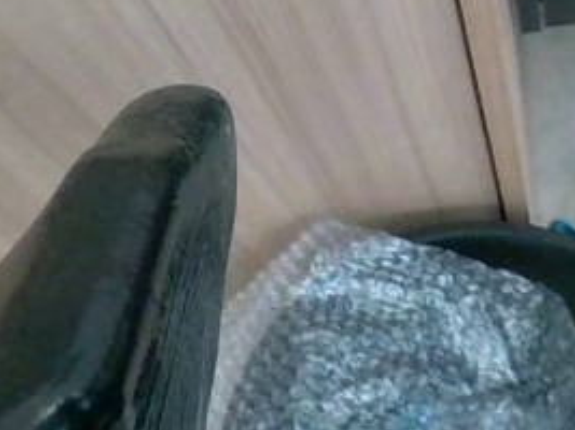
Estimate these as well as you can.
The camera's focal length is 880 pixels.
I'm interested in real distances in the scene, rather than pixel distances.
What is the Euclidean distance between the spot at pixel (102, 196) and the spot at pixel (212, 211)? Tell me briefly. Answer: Best guess: 14 mm.
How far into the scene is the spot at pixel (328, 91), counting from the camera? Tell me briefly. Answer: About 435 mm.
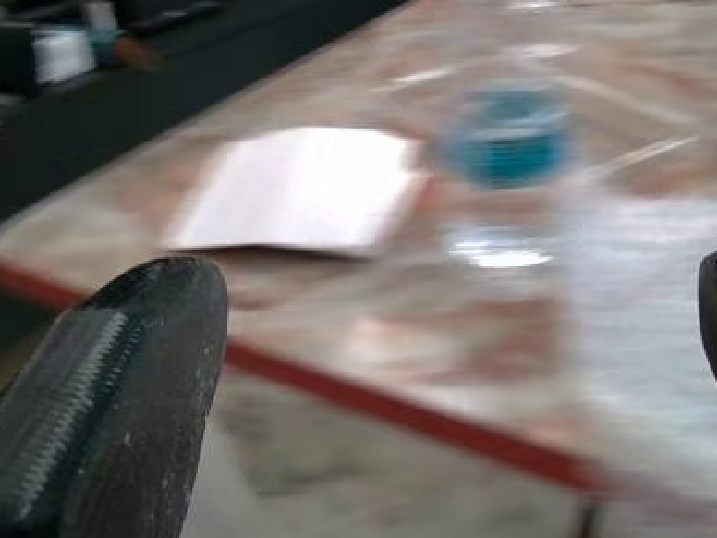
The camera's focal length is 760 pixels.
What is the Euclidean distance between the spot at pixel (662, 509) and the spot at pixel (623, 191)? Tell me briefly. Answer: Best guess: 175 mm.
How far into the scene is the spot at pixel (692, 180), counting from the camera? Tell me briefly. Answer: About 346 mm.
